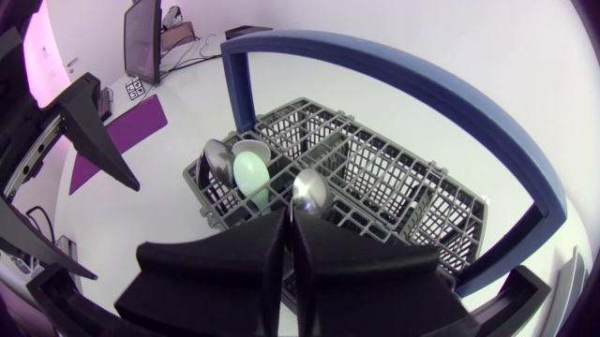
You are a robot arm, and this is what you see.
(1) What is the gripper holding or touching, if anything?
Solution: Its fingertips are right at a shiny metal spoon, but it isn't clear whether they are gripping it.
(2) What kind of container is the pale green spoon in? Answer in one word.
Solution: Basket
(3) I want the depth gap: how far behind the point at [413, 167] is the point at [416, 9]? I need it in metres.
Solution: 0.221 meters
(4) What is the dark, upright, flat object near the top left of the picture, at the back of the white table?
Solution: It is a monitor.
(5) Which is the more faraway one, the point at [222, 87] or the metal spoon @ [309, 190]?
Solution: the point at [222, 87]
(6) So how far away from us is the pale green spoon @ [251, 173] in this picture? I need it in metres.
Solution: 0.136 meters
